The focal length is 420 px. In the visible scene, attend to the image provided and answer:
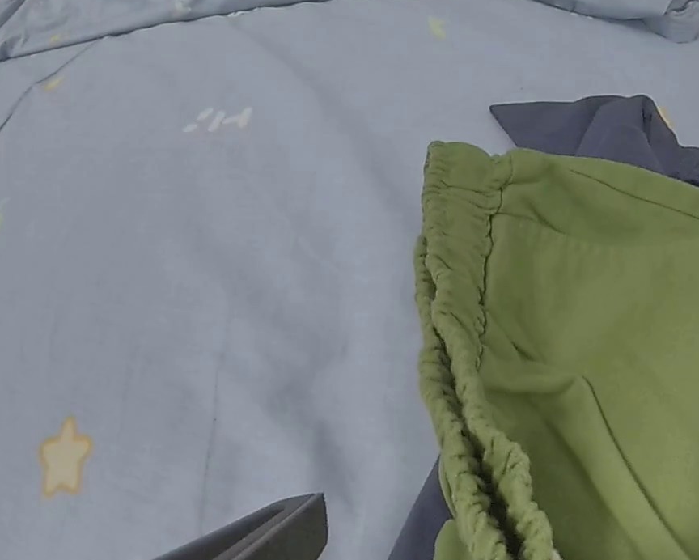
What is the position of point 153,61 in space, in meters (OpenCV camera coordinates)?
(-0.215, -0.218, 0.419)

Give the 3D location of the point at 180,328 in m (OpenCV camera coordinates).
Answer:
(-0.083, 0.022, 0.209)

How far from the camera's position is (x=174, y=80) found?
1.233ft

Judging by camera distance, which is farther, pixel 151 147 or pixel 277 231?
pixel 151 147

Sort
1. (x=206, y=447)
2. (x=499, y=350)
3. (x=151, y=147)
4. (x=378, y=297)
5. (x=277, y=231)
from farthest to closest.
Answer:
(x=151, y=147) > (x=277, y=231) > (x=378, y=297) > (x=206, y=447) > (x=499, y=350)

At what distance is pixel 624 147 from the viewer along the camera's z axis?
20.4 centimetres

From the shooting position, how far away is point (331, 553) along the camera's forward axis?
0.454 feet

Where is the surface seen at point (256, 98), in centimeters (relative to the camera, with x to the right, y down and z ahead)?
(-7.8, -13.8, 32.7)

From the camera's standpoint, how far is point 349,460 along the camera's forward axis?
0.157m

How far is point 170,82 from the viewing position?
1.229ft

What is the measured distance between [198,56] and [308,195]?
10.33 inches

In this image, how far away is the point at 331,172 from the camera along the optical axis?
256 millimetres

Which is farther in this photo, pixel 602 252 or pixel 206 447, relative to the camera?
pixel 206 447

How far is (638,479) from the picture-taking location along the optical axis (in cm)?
10.5

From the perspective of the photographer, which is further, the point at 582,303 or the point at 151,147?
the point at 151,147

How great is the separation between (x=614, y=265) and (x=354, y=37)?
338mm

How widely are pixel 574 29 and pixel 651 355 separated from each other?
15.55 inches

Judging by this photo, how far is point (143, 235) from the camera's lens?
0.255m

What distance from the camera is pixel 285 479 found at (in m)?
0.158

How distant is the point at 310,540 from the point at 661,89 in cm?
40.3

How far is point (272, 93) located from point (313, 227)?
15.7cm

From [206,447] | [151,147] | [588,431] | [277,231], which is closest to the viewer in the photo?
[588,431]

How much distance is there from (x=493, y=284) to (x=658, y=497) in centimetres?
9.4
